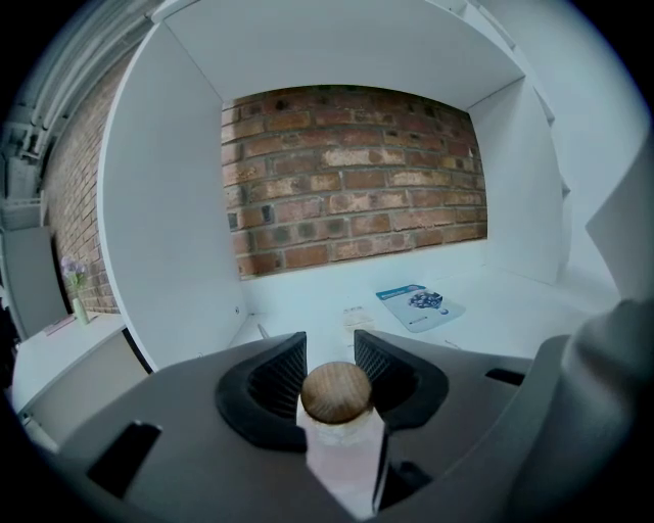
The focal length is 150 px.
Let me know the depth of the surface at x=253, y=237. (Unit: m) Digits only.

0.360

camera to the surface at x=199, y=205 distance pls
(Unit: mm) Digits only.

189

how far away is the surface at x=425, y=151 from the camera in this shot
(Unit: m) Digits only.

0.357

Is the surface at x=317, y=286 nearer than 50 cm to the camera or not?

yes

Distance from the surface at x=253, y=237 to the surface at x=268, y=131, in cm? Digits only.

27.5

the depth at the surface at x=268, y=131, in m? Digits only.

0.306

